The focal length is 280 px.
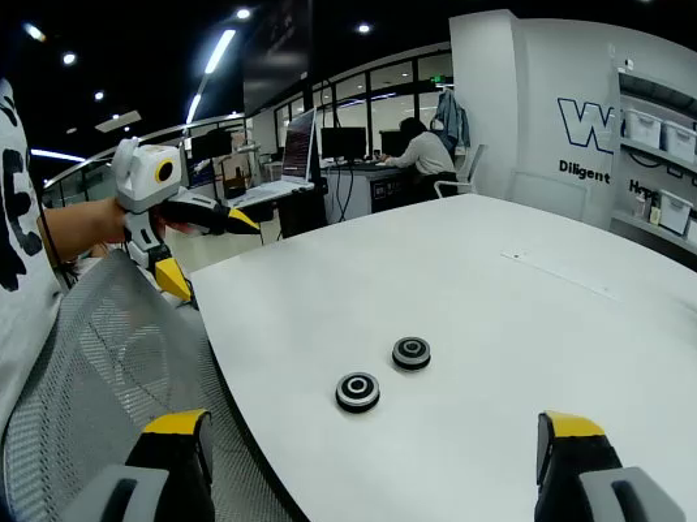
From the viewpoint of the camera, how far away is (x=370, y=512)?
0.141 m

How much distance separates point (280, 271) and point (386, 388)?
1.146 ft

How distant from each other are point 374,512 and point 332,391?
137mm

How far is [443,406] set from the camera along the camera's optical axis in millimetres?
228

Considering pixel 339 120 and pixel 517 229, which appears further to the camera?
pixel 339 120

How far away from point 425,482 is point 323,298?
1.026ft

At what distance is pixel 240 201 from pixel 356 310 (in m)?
0.579

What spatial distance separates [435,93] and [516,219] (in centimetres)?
304.4

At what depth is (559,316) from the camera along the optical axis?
0.323 m

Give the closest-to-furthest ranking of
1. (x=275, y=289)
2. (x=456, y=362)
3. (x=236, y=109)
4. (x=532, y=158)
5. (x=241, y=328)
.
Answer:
1. (x=456, y=362)
2. (x=241, y=328)
3. (x=275, y=289)
4. (x=532, y=158)
5. (x=236, y=109)

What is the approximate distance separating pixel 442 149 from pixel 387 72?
7.477 feet

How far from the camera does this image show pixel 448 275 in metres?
0.474

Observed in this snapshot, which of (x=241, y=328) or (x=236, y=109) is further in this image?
(x=236, y=109)

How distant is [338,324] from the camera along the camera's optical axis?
14.54 inches

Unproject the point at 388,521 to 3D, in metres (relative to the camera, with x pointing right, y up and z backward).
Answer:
(0.026, -0.188, -0.132)

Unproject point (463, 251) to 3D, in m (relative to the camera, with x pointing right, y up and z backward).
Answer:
(0.248, 0.023, -0.565)

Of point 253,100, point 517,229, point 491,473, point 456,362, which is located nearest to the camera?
point 491,473

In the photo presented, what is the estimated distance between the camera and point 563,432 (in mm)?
61

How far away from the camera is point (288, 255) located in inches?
24.27

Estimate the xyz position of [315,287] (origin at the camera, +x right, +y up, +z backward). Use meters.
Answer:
(-0.056, -0.044, -0.470)

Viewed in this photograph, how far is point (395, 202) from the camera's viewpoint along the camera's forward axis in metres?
2.329

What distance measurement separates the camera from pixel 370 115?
12.519ft

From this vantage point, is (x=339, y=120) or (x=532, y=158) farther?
(x=339, y=120)
